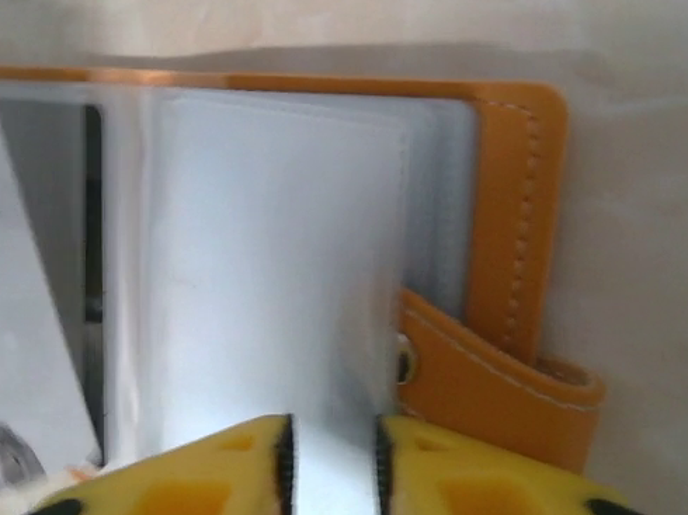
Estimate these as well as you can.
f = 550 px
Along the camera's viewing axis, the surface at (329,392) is 95 mm out.
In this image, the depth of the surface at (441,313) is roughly 83 mm.
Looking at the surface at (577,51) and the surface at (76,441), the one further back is the surface at (76,441).
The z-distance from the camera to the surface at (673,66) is 73 mm.
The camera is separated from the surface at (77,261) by 126 mm.
